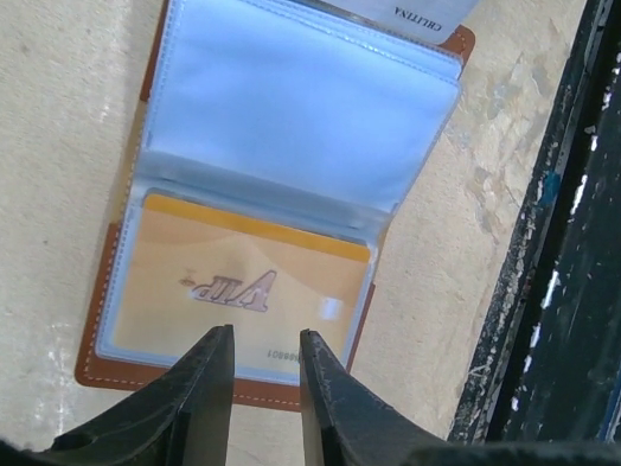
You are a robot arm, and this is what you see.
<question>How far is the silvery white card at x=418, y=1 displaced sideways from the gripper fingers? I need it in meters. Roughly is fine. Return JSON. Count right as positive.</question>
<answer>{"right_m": 0.04}</answer>
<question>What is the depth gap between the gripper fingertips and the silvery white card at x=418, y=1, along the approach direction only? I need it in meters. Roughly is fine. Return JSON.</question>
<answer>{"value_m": 0.07}</answer>
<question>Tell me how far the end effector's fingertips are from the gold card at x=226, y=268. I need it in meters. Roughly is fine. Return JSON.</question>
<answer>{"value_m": 0.04}</answer>
